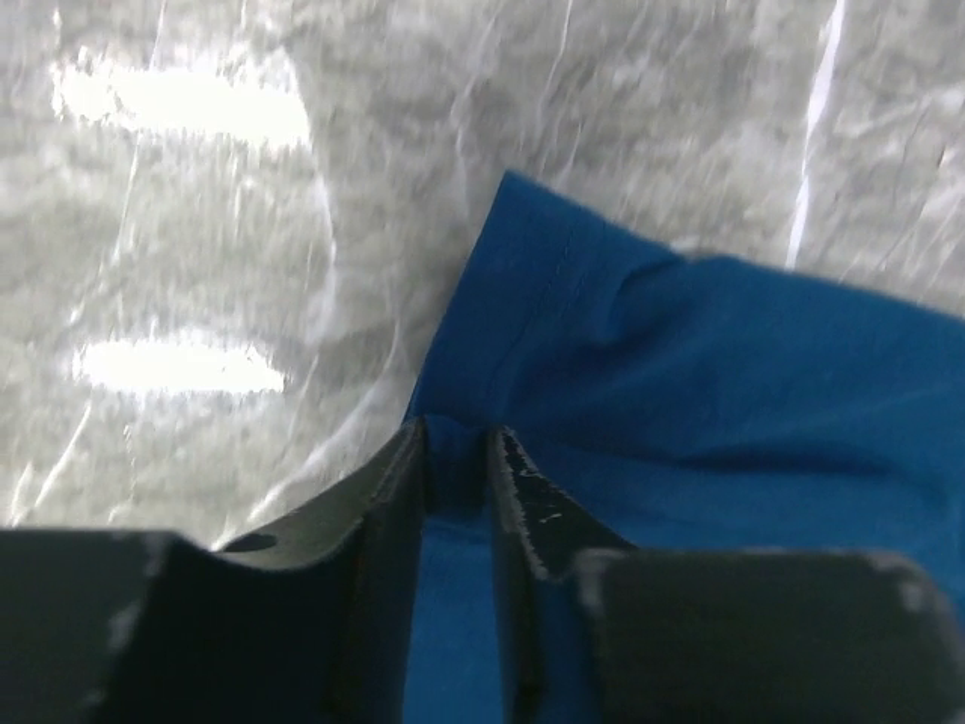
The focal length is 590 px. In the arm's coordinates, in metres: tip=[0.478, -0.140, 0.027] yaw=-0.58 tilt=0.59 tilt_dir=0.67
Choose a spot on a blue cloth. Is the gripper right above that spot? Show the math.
Blue cloth: at (718, 403)
Where the gripper would land: (452, 425)
Error right in the picture ≈ 0.075 m
Error up in the picture ≈ 0.002 m
Picture right, in the arm's axes = (cos(yaw), sin(yaw)) = (cos(-0.58), sin(-0.58)) = (0.836, -0.548)
Picture up, in the arm's axes = (-sin(yaw), cos(yaw)) = (0.548, 0.836)
Move = error right × picture right + error up × picture up = 0.075 × (0.836, -0.548) + 0.002 × (0.548, 0.836) = (0.064, -0.039) m
New position = tip + move = (0.478, -0.140) + (0.064, -0.039) = (0.542, -0.179) m
Distance to move = √(0.064² + (-0.039)²) = 0.075 m
Lined up (within 0.02 m)? 0.075 ≥ 0.02, so no
